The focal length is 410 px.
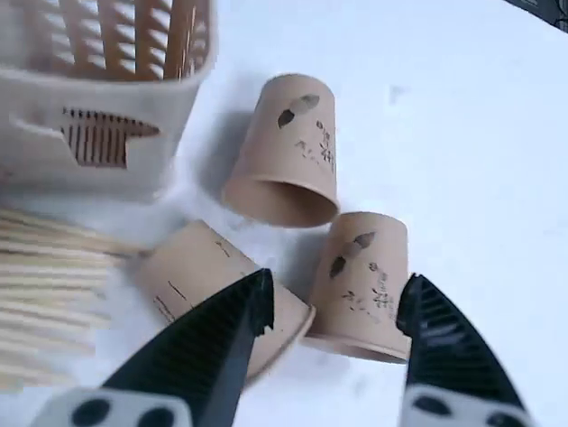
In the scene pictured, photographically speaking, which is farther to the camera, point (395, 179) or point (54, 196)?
point (395, 179)

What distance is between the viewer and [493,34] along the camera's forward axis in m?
0.415

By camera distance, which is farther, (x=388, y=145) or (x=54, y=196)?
(x=388, y=145)

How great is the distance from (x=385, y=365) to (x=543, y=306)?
0.560ft

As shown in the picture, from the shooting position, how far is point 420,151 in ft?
1.168

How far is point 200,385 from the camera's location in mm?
84

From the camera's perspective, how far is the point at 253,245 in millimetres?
288

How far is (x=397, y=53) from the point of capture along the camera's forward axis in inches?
14.64

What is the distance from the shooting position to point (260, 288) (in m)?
0.122

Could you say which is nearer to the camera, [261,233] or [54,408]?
[54,408]

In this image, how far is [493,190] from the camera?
0.375 m

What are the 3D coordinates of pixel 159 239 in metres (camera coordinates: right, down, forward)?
(-0.082, 0.017, 0.267)

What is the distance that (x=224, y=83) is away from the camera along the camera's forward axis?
306 millimetres

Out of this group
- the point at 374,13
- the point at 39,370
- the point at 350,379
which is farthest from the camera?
the point at 374,13

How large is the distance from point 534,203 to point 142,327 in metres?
0.357

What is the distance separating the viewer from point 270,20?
0.332 meters

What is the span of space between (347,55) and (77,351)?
0.301 metres

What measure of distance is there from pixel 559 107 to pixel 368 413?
364 millimetres

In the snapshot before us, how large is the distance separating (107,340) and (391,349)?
0.540ft

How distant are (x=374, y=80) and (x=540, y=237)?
0.211 m

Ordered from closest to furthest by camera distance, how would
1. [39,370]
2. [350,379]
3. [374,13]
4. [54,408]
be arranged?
[54,408]
[39,370]
[350,379]
[374,13]

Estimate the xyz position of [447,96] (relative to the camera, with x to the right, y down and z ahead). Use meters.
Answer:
(0.151, -0.109, 0.381)

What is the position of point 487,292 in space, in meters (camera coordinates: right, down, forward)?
(0.171, 0.066, 0.351)
